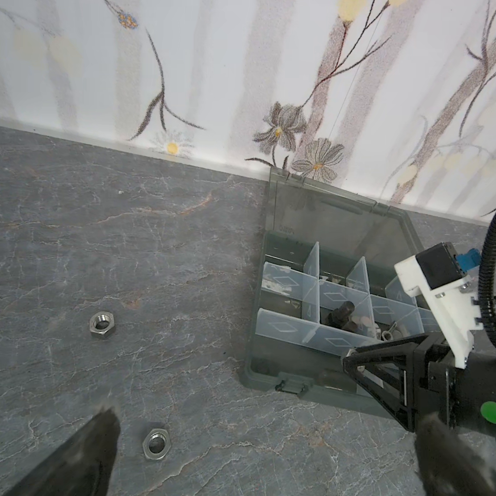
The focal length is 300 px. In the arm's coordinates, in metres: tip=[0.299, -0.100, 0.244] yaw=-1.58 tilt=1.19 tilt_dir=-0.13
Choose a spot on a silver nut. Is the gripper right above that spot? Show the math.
Silver nut: pixel (102, 318)
Going straight down, the gripper lands at: (184, 493)
Offset right in the picture ≈ -0.112 m
Offset up in the picture ≈ 0.143 m
Picture right, in the arm's axes = (cos(yaw), sin(yaw)) = (cos(-1.58), sin(-1.58)) = (-0.009, -1.000)
Picture up, in the arm's axes = (-sin(yaw), cos(yaw)) = (1.000, -0.009)
Move = offset right * picture right + offset up * picture up = -0.112 * (-0.009, -1.000) + 0.143 * (1.000, -0.009) = (0.144, 0.111) m
New position = tip + move = (0.299, -0.100) + (0.144, 0.111) = (0.443, 0.011) m
Length of the move = sqrt(0.144^2 + 0.111^2) = 0.182 m
Lined up (within 0.02 m)? 0.182 >= 0.02, so no
